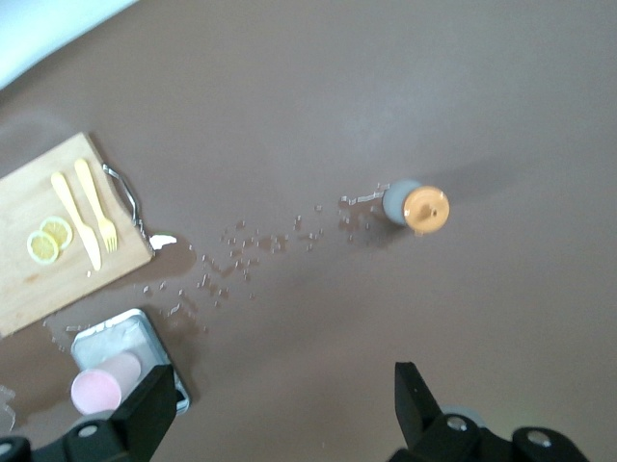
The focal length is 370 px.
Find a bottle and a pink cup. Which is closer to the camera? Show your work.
Bottle: pixel (415, 206), depth ≈ 43.8 cm
Pink cup: pixel (99, 389), depth ≈ 55.5 cm
Comparison: 43.8 < 55.5
Closer: bottle
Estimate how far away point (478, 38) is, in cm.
55.2
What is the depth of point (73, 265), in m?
0.64
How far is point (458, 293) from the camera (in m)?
0.61
